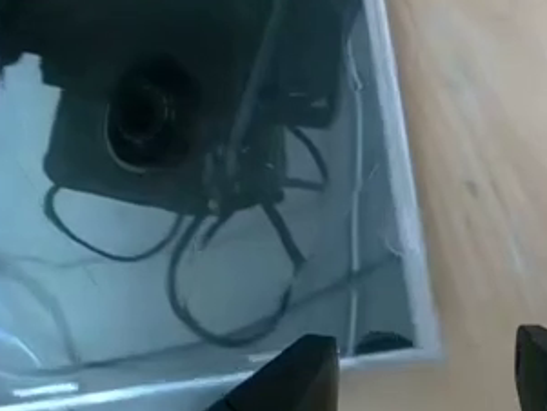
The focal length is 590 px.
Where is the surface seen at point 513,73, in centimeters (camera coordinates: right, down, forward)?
(5.5, -3.1, 13.1)

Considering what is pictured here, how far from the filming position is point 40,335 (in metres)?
0.164

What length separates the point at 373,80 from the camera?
14.1cm

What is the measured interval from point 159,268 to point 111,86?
5.1 cm

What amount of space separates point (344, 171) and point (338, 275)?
0.082ft

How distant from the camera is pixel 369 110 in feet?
0.463

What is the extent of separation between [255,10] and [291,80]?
21 millimetres

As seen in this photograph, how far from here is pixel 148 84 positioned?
0.161 meters

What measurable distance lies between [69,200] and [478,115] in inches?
4.28

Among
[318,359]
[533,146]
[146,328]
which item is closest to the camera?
[318,359]

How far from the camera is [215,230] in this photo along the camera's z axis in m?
0.149

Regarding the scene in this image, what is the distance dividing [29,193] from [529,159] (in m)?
0.132

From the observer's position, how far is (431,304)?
0.131 meters

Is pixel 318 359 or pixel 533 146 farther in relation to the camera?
pixel 533 146

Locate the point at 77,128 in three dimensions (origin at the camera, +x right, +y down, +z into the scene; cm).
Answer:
(-5.2, -2.0, 17.0)

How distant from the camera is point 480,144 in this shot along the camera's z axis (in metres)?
0.132

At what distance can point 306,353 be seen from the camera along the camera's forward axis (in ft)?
0.295

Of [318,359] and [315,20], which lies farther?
[315,20]

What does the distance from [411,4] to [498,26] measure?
0.023m

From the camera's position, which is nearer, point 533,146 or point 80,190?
point 533,146

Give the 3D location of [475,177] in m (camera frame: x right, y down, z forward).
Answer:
(0.047, -0.007, 0.131)

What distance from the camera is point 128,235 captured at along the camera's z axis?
0.518 feet

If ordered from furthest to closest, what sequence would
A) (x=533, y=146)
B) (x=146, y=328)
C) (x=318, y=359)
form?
(x=146, y=328)
(x=533, y=146)
(x=318, y=359)
